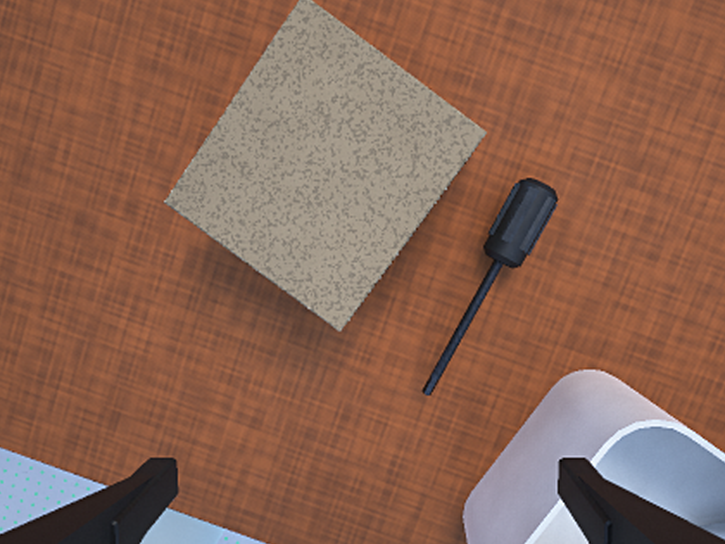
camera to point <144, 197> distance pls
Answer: ~29.2 cm.
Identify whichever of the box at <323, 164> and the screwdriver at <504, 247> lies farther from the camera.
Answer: The screwdriver.
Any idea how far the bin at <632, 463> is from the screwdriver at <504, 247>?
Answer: ~14.2 cm.
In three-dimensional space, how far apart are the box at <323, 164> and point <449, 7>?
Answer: ~12.5 cm.
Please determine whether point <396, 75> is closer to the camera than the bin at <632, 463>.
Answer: Yes.
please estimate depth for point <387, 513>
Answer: ~29.0 cm.
